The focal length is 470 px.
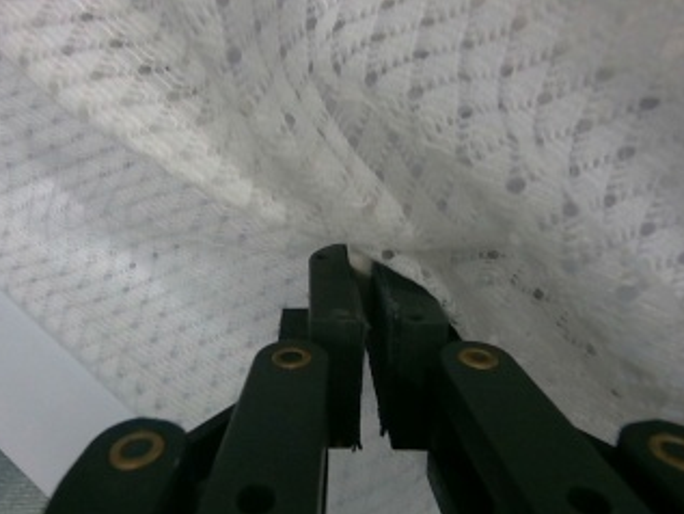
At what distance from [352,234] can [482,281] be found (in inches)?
1.16

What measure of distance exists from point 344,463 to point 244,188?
0.224 ft

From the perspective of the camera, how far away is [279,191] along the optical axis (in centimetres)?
10.4

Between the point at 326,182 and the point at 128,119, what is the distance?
4.7 centimetres

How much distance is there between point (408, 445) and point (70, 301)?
95 millimetres

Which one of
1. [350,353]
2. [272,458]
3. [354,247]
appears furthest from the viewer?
[354,247]

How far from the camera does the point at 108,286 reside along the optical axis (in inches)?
4.61

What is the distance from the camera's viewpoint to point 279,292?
4.41 inches

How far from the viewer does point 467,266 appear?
0.10m

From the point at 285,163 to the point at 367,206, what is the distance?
0.02 metres

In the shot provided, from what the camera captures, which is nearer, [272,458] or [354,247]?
[272,458]

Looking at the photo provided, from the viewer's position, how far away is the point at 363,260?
99mm

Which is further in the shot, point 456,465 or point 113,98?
point 113,98

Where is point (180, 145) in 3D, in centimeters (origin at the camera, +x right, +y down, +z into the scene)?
(-3.7, -2.5, 10.4)

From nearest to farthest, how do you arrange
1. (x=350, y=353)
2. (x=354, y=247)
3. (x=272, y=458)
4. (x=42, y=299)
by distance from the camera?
(x=272, y=458)
(x=350, y=353)
(x=354, y=247)
(x=42, y=299)

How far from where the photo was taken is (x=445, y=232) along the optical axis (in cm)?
9.8

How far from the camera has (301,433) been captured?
0.176 ft

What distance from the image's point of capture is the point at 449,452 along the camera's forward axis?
0.07 meters

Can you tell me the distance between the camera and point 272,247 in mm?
109

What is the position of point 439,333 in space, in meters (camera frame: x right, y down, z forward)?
(0.015, 0.012, 0.074)

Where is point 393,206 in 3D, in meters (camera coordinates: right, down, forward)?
(0.011, -0.011, 0.098)

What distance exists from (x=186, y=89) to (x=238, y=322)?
56mm

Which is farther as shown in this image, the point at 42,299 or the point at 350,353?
the point at 42,299
